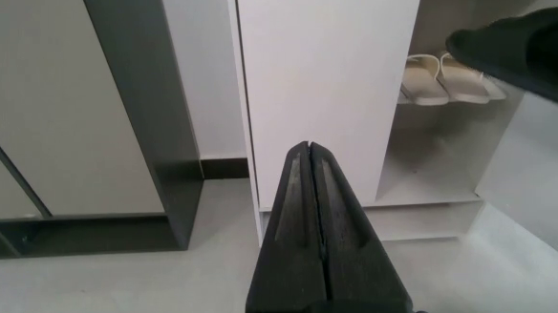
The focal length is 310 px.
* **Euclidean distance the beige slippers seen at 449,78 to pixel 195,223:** 71.9 cm
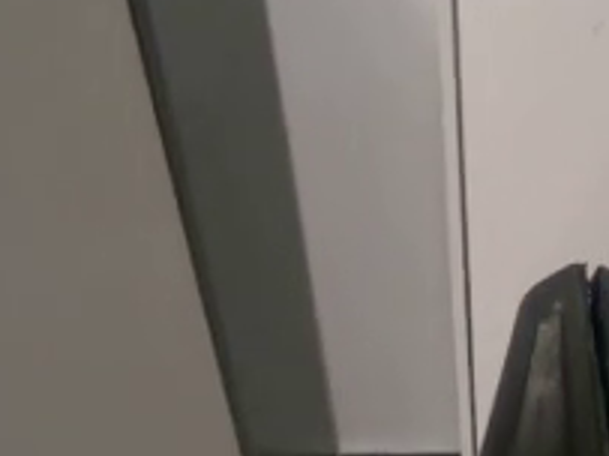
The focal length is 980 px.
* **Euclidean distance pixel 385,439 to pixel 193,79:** 66.8 cm
